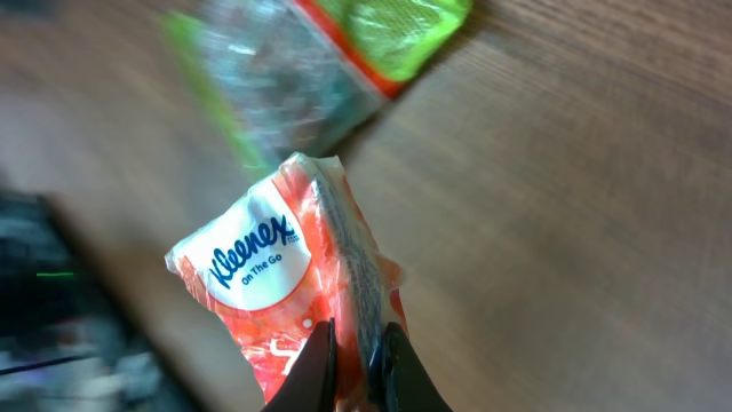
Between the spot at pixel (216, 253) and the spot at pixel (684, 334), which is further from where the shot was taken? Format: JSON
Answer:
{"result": "spot at pixel (684, 334)"}
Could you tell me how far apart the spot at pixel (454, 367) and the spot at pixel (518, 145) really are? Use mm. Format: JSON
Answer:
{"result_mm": 114}
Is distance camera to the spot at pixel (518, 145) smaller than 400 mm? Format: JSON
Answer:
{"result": true}
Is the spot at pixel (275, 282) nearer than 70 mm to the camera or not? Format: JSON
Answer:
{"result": false}
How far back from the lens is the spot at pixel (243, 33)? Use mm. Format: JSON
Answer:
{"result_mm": 191}
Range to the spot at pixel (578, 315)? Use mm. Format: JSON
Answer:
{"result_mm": 155}
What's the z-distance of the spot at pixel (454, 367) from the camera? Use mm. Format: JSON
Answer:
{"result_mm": 188}
